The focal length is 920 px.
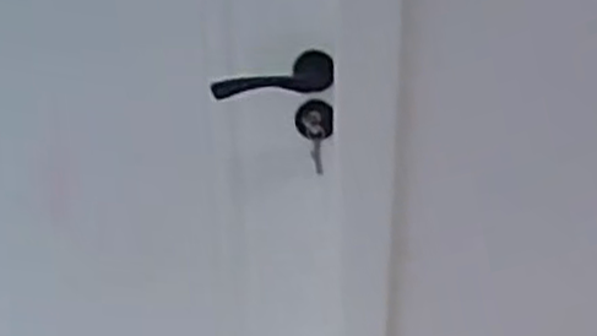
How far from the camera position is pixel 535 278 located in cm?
114.3

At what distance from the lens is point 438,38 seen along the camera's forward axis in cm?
89.8

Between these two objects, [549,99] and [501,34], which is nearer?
[501,34]

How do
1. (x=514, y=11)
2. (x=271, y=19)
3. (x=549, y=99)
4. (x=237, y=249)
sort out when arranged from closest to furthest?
(x=271, y=19)
(x=514, y=11)
(x=549, y=99)
(x=237, y=249)

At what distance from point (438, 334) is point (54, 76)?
1.812 ft

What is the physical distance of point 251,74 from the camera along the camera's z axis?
0.893 m

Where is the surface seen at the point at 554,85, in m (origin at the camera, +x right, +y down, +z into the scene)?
(0.281, -0.090, 1.008)

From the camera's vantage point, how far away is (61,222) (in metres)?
1.109

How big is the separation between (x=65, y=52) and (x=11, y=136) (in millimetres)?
190

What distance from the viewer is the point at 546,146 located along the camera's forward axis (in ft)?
3.491

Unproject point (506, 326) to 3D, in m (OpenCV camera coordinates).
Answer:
(0.263, 0.201, 1.149)

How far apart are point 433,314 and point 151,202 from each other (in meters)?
0.367

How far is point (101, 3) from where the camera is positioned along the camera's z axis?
77.5cm

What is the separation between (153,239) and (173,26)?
0.395 m

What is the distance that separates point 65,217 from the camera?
1.103 meters

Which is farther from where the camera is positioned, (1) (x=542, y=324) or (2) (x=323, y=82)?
(1) (x=542, y=324)

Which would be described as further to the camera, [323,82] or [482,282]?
[482,282]

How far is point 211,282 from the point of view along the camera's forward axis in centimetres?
117.2

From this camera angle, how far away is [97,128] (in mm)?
984

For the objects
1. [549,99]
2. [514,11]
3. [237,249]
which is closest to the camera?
[514,11]

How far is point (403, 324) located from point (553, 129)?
29.5 centimetres

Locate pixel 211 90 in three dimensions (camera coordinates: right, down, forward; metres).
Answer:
(-0.087, -0.077, 0.917)

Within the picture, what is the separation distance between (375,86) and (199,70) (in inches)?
7.21
